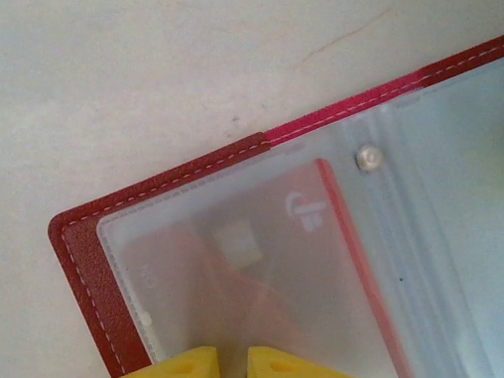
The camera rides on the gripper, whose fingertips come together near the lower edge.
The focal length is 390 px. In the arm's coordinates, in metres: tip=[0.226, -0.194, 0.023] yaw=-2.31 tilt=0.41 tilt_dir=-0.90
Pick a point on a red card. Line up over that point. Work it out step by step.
Red card: at (303, 272)
Spot straight below the gripper: (229, 355)
Gap right in the picture ≈ 0.020 m
Gap up in the picture ≈ 0.021 m
Picture right, in the arm's axes = (cos(yaw), sin(yaw)) = (cos(-2.31), sin(-2.31)) = (-0.674, -0.739)
Picture up, in the arm's axes = (-sin(yaw), cos(yaw)) = (0.739, -0.674)
Move = gap right × picture right + gap up × picture up = 0.020 × (-0.674, -0.739) + 0.021 × (0.739, -0.674) = (0.002, -0.029) m
Target = tip + move = (0.226, -0.194) + (0.002, -0.029) = (0.228, -0.223) m
Distance to move = √(0.002² + (-0.029)²) = 0.029 m
Lined up already (within 0.02 m)? 0.029 ≥ 0.02, so no
